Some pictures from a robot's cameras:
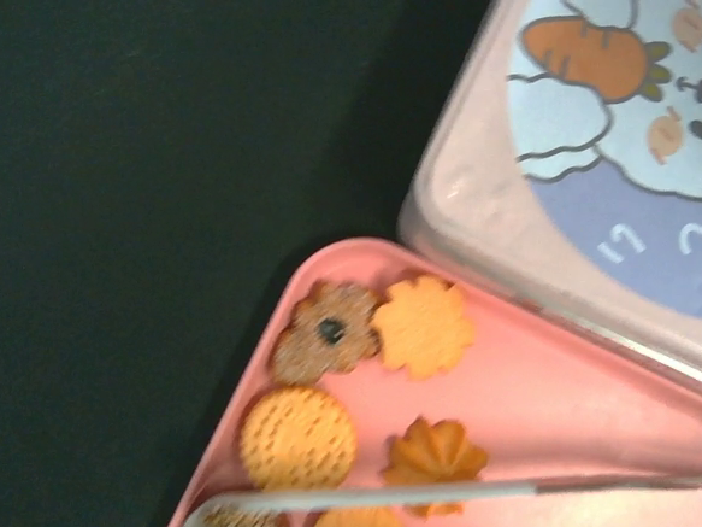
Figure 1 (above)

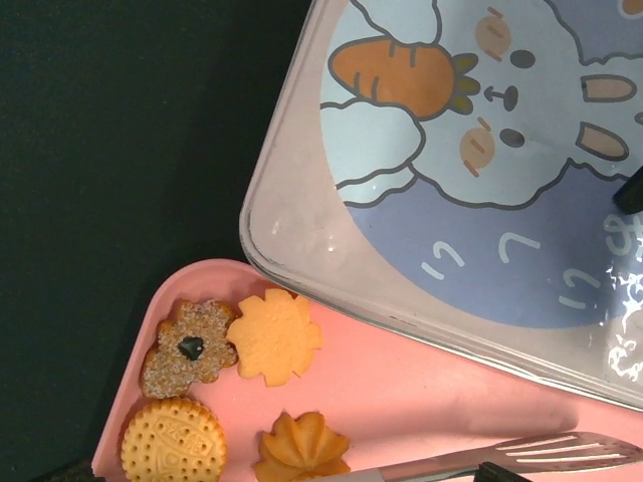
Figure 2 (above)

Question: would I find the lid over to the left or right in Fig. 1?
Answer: right

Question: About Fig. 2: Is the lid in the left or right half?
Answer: right

